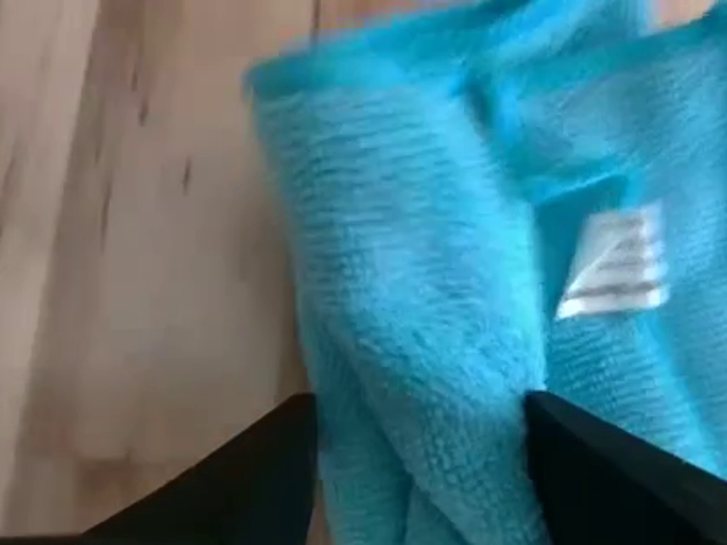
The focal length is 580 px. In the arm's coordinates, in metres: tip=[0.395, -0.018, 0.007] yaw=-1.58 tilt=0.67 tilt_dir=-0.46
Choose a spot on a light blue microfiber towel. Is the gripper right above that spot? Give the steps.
Light blue microfiber towel: at (482, 122)
Spot straight below the gripper: (428, 415)
Gap right in the picture ≈ 0.012 m
Gap up in the picture ≈ 0.062 m
Picture right, in the arm's axes = (cos(yaw), sin(yaw)) = (cos(-1.58), sin(-1.58)) = (-0.009, -1.000)
Picture up, in the arm's axes = (-sin(yaw), cos(yaw)) = (1.000, -0.009)
Move = gap right * picture right + gap up * picture up = 0.012 * (-0.009, -1.000) + 0.062 * (1.000, -0.009) = (0.062, -0.013) m
Target = tip + move = (0.395, -0.018) + (0.062, -0.013) = (0.457, -0.031) m
Distance to move = sqrt(0.062^2 + (-0.013)^2) = 0.063 m
Lined up (within 0.02 m)? 0.063 >= 0.02, so no
